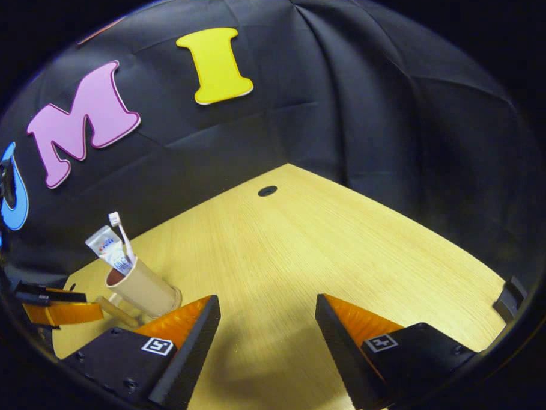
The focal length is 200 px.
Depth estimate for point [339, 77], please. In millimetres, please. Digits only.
383

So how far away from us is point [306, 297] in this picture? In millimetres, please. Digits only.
205

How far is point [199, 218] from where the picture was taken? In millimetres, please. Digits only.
492

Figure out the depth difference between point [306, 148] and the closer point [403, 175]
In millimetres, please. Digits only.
126

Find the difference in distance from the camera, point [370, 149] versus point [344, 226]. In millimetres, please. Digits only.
187

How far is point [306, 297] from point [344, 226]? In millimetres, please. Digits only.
145

